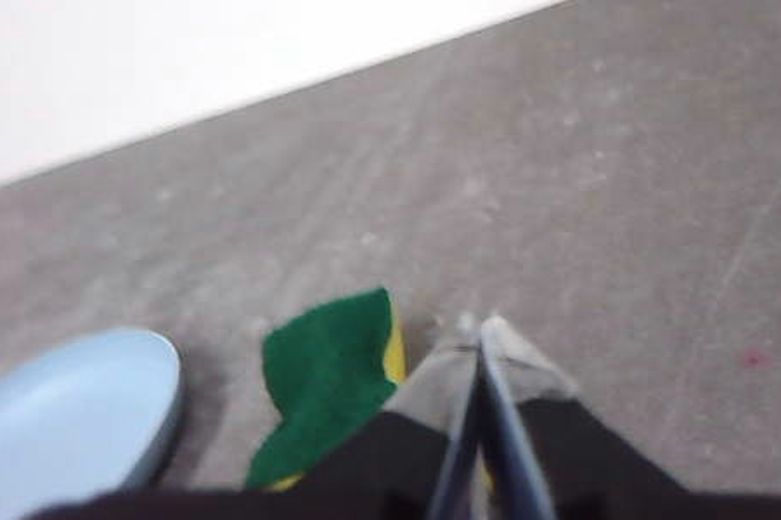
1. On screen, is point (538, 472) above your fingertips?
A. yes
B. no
B
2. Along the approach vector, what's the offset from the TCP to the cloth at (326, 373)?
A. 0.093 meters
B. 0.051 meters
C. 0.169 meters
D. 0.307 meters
C
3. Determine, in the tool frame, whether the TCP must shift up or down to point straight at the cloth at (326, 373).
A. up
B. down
B
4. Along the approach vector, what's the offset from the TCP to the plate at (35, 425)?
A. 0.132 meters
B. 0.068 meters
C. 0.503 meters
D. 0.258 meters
D
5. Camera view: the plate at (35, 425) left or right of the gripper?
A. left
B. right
A
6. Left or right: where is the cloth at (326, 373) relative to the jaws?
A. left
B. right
A
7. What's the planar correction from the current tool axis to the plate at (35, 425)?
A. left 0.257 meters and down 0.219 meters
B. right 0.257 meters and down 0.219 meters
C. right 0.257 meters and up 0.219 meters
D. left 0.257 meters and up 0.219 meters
A
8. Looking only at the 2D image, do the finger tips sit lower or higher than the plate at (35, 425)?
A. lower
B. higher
B
